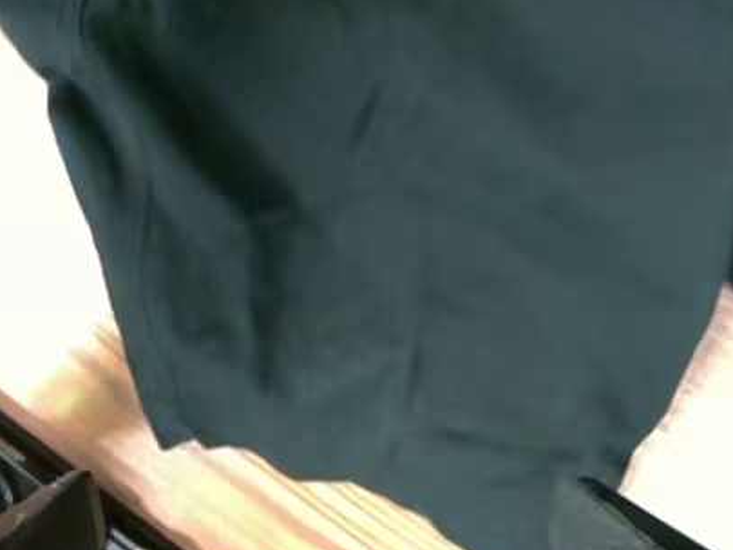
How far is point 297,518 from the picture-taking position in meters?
0.346

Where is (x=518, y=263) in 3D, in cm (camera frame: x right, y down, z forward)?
(6.4, -0.5, 25.2)

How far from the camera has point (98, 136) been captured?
0.929 ft

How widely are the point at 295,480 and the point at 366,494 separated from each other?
42 mm

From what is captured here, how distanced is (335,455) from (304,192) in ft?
0.458

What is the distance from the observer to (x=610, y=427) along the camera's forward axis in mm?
261

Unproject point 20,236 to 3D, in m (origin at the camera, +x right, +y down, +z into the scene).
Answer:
(-0.212, -0.024, 0.349)

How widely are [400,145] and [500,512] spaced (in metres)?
0.184

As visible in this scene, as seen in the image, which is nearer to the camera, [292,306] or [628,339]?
[628,339]

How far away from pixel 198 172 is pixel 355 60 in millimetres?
89

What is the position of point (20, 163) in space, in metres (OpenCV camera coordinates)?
(-0.200, -0.064, 0.330)

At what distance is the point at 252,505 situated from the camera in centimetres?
35.5

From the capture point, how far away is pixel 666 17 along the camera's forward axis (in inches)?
8.17

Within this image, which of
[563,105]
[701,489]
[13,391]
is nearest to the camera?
[563,105]

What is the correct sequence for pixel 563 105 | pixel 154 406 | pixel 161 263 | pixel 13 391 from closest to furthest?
pixel 563 105 → pixel 161 263 → pixel 154 406 → pixel 13 391

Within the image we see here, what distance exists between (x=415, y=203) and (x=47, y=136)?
0.210m

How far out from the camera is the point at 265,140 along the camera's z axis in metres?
0.268

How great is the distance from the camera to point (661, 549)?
0.225 ft

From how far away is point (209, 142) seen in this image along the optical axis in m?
0.271

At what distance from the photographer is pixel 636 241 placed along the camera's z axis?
0.234m

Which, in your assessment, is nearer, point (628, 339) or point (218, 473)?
point (628, 339)

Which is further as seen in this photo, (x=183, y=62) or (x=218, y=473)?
(x=218, y=473)

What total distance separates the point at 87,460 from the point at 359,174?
29.1 cm
